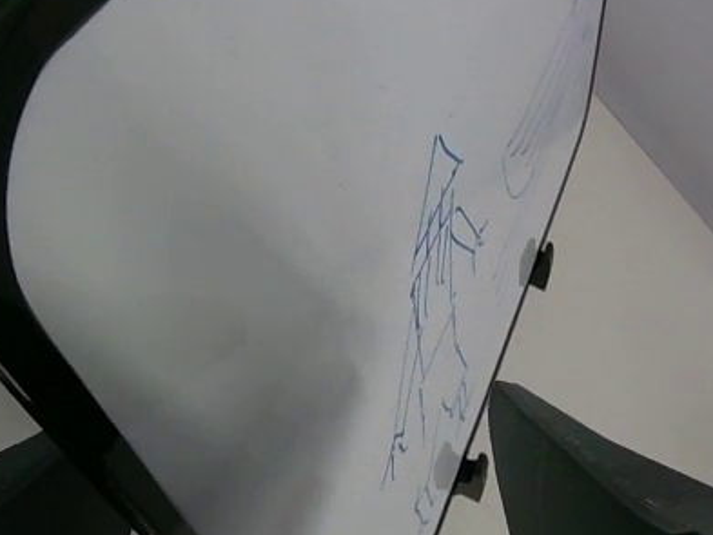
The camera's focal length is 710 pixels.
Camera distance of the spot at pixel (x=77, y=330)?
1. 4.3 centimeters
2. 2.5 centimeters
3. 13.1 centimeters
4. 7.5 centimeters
4
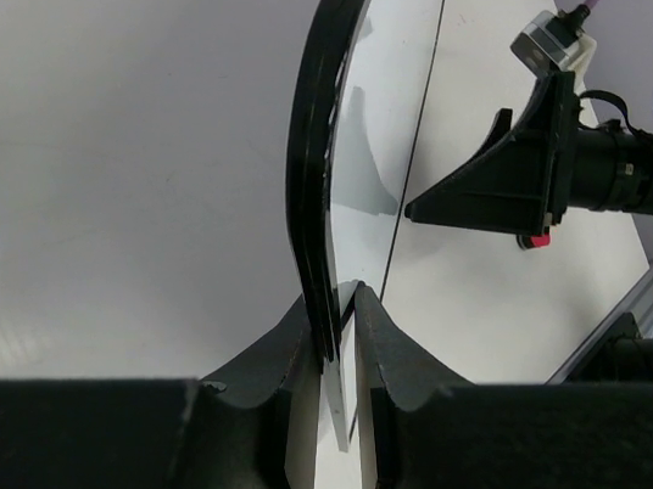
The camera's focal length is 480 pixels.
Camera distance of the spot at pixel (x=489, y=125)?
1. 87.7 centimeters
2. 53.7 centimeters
2
